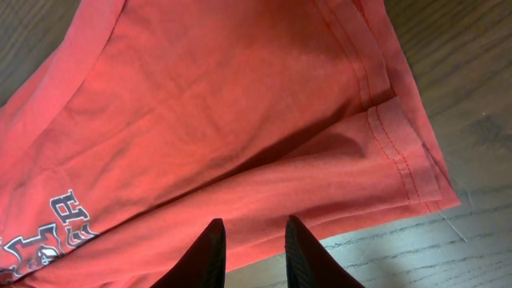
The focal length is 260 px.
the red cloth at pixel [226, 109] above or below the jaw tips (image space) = Above.
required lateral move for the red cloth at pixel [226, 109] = Left.
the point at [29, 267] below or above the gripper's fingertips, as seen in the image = Below.
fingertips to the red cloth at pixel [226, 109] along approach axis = 126 mm.
